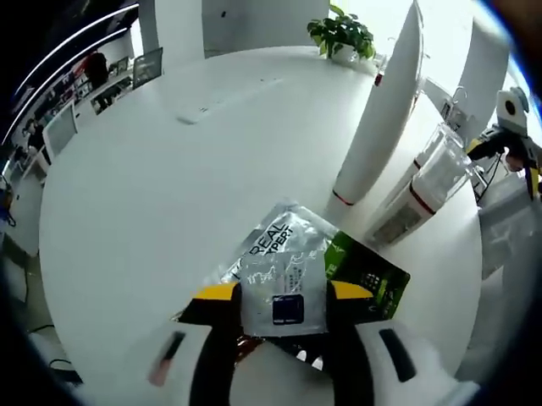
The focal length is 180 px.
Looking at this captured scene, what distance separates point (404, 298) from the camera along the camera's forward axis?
12.2 cm

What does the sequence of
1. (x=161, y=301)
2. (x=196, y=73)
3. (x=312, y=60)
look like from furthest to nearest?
(x=312, y=60), (x=196, y=73), (x=161, y=301)

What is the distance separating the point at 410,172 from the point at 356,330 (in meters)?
0.12

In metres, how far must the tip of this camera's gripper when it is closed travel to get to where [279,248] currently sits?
0.03

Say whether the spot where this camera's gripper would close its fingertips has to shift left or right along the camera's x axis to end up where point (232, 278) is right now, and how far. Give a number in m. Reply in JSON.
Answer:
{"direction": "left", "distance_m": 0.031}

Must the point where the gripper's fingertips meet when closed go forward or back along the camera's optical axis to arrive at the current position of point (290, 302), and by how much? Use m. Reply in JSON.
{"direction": "back", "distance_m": 0.028}

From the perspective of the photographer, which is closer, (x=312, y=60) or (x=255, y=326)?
(x=255, y=326)

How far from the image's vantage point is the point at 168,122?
266 mm

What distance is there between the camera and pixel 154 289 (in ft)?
0.40

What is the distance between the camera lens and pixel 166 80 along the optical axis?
0.45m

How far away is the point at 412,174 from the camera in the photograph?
10.8 centimetres

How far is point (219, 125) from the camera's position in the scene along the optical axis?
0.25 metres

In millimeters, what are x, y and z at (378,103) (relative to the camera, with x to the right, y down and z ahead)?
(55, -53, 72)

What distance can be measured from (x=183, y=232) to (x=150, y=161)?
0.454 feet

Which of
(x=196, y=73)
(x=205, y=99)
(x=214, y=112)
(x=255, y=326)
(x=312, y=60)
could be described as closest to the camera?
(x=255, y=326)

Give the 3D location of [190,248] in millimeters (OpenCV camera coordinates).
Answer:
(-77, 41, 146)

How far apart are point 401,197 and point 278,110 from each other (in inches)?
10.04

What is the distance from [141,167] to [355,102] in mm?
449

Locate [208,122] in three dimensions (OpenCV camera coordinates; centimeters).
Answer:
(-10.8, -13.3, 25.8)

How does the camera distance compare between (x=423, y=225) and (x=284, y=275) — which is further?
(x=423, y=225)

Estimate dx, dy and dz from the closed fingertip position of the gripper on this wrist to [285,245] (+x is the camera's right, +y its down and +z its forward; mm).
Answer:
(12, -14, 24)

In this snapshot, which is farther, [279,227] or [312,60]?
[312,60]

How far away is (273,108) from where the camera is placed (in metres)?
0.29

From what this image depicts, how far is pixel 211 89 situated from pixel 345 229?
1.377 ft

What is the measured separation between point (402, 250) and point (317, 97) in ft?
1.11

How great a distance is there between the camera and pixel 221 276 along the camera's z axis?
132 millimetres

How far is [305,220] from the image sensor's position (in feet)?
0.54
